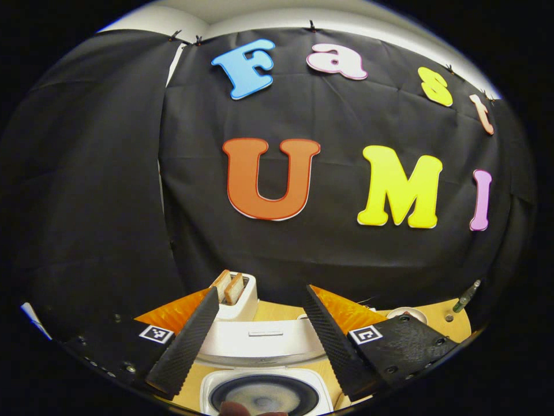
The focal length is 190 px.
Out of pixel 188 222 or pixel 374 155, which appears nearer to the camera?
pixel 374 155

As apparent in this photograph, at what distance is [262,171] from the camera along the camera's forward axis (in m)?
0.589

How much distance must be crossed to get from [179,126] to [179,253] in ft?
1.919

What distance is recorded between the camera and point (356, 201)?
561 millimetres

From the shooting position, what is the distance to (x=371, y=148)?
516mm

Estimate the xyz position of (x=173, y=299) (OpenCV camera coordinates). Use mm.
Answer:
(-463, 468, 636)

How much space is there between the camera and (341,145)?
0.537 meters

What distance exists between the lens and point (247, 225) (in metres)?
0.624

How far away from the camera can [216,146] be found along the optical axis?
23.35 inches

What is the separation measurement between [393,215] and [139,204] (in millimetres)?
878

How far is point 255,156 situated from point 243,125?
13.9 cm

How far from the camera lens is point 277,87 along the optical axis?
1.701ft

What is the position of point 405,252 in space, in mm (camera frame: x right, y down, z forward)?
(476, 183, 541)

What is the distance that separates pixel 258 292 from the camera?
25.53 inches

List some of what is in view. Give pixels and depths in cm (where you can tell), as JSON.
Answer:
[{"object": "white rice cooker", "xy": [223, 387]}, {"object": "inner pot", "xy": [264, 396]}, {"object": "white toaster", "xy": [242, 303], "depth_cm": 38.5}]

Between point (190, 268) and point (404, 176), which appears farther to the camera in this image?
point (190, 268)

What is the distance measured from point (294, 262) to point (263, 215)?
21.6cm

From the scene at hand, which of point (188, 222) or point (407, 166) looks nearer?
point (407, 166)
